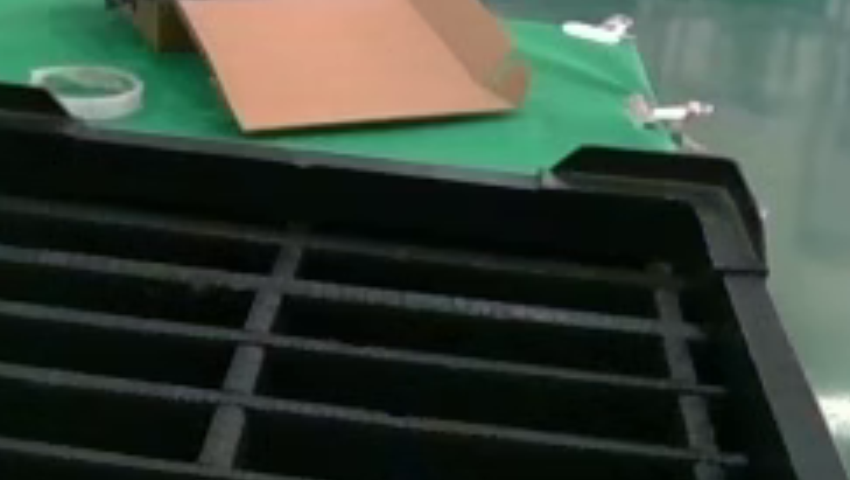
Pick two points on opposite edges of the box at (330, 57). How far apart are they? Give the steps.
True size ≈ 25.4 cm
Endpoints: (212, 67), (512, 42)
Size in the image = √((512 − 212)² + (67 − 42)²) = 301 px
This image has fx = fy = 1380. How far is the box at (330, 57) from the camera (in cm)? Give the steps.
Distance from the camera = focal length × true size ÷ size in the image = 1380 × 25.4 ÷ 301 = 116.5 cm
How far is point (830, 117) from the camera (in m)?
3.857
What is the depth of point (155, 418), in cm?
41.3
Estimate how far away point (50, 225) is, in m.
0.530
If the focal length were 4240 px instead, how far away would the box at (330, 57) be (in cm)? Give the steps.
Distance from the camera = focal length × true size ÷ size in the image = 4240 × 25.4 ÷ 301 = 357.8 cm
